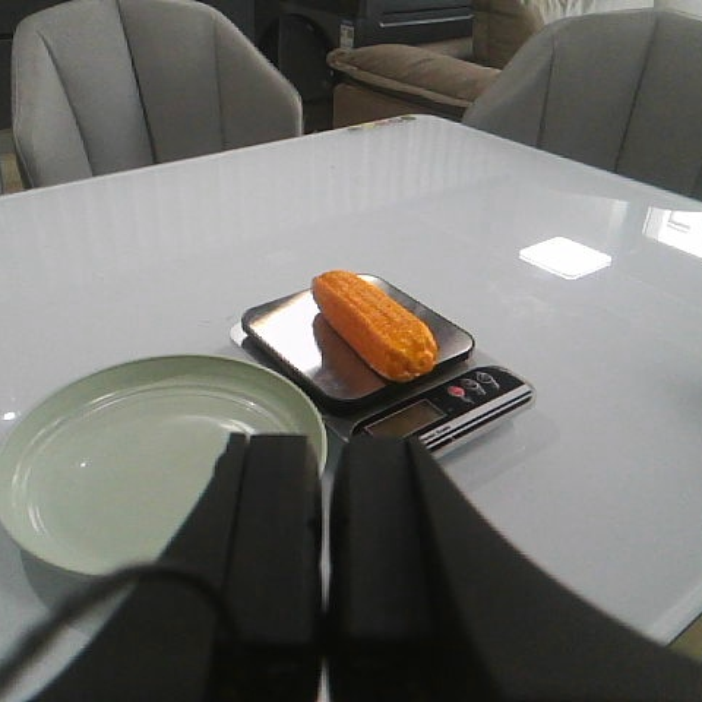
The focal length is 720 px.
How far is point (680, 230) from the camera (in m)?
0.807
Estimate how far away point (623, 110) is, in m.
1.128
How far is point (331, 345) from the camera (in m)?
0.526
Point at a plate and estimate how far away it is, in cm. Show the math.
Position in the image: (100, 474)
Endpoints: (6, 528), (284, 378)
Apparent size = √((284 - 6)² + (528 - 378)²) = 316 px
Physical size ≈ 19.4 cm
Distance from the camera = focal length · physical size / apparent size = 720 · 19.4 / 316 = 44.2 cm
